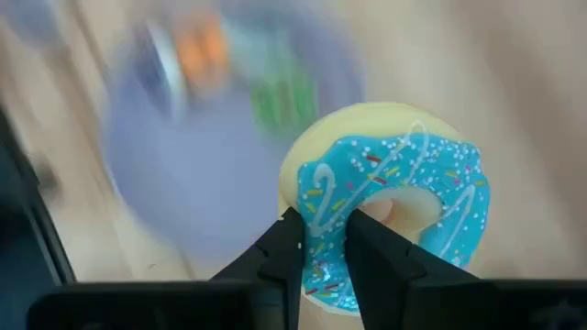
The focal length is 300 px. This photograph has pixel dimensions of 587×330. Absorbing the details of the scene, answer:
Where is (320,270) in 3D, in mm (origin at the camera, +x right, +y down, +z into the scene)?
(9, 35, 100)

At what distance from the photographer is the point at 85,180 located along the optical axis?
0.248 meters

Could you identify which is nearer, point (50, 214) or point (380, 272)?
point (380, 272)

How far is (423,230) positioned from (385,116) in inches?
1.72

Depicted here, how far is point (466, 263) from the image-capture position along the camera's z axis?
112 millimetres

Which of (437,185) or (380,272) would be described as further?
(437,185)

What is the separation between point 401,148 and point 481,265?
163 mm

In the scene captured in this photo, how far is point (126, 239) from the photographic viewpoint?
244mm

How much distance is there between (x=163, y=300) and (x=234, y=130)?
0.196 metres

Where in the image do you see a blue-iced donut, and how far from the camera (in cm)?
(394, 206), 10.8 cm

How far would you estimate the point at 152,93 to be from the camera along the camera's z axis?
9.18 inches

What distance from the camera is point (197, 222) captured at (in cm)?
21.2

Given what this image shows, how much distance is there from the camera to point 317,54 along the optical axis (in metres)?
0.211

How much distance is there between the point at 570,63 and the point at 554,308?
232mm

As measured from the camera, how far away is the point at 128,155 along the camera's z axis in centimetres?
22.2

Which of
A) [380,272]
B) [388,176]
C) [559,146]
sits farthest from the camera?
[559,146]

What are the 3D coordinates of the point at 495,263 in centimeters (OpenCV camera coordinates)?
(13.8, 6.6, 20.2)

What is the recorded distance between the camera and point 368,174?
93 mm
